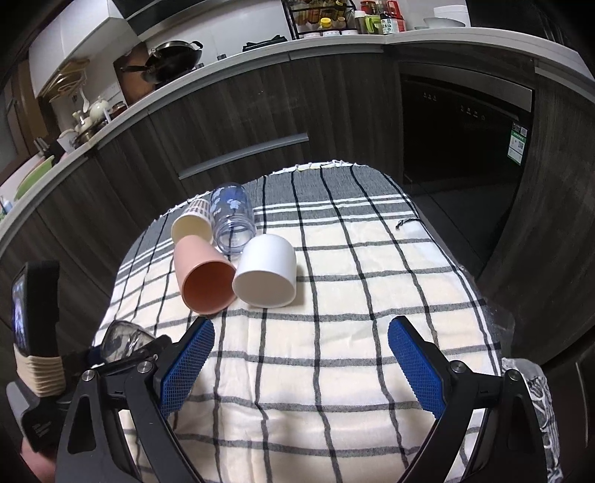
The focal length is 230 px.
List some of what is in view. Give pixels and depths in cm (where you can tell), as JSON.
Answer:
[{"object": "white cup", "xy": [266, 273], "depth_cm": 21.2}, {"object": "cloth", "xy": [353, 297], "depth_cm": 24.0}, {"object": "cream paper cup", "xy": [192, 223], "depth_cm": 32.0}, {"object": "dishwasher", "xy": [465, 123], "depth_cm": 40.3}, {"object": "clear blue-patterned bottle", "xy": [232, 219]}, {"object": "pink cup", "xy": [203, 277], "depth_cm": 26.5}]

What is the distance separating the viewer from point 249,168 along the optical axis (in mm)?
886

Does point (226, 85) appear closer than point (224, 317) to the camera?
No

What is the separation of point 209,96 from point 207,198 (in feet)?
1.64

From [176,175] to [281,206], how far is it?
0.74m

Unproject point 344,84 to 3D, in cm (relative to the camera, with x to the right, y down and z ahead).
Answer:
(16.1, -63.1, 66.4)

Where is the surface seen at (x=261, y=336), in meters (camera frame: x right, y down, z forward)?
(-0.042, 0.086, 0.231)

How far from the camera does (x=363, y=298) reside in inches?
9.28

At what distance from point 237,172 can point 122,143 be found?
1.846 feet

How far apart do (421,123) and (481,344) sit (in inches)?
29.49

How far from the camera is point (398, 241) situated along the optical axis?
0.914 ft

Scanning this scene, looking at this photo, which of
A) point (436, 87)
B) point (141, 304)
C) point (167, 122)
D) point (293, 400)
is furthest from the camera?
point (167, 122)

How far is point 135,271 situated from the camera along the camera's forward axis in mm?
361

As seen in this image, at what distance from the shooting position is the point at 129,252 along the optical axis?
0.41 m

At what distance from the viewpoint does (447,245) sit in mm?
702

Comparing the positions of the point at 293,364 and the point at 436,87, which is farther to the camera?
the point at 436,87

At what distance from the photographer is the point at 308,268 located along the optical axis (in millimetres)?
282

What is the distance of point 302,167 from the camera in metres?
0.47
